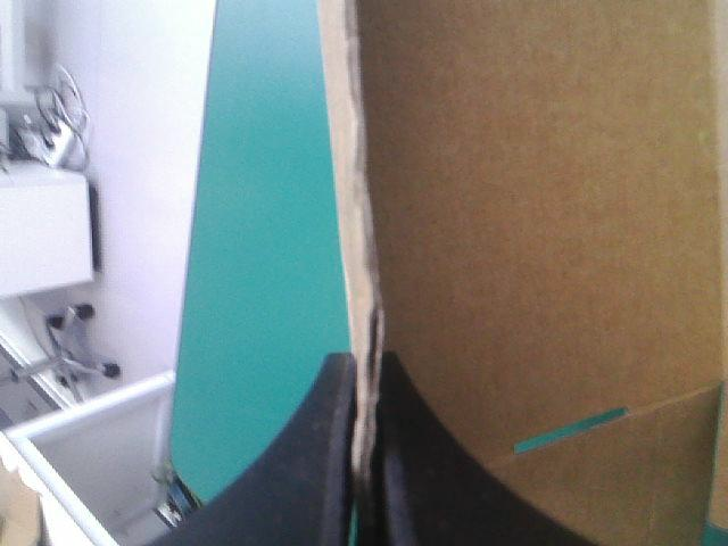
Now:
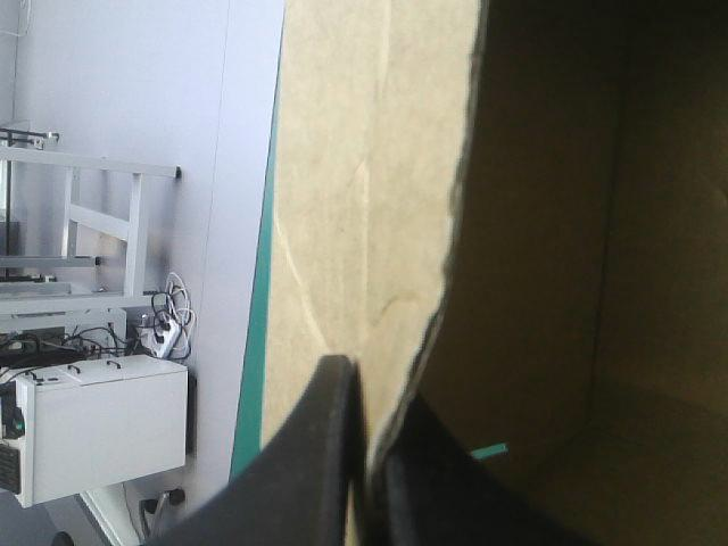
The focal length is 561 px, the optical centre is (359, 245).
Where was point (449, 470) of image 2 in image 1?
on the gripper
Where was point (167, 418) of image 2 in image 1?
[66, 231]
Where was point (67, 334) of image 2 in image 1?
out of view
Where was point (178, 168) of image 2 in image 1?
out of view
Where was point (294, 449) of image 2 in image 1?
on the gripper
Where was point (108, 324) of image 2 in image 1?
out of view
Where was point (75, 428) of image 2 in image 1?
out of view
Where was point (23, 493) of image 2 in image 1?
out of view
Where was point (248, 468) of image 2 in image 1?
on the gripper
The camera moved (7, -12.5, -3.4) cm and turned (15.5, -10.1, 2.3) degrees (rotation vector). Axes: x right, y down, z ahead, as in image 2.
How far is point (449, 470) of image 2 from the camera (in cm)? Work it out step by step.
In image 1: it moves with the camera, so can't triangulate
Depth ≈ 7.4 cm
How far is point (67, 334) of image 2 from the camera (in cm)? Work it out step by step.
In image 1: out of view, so can't triangulate
Depth ≈ 279.1 cm
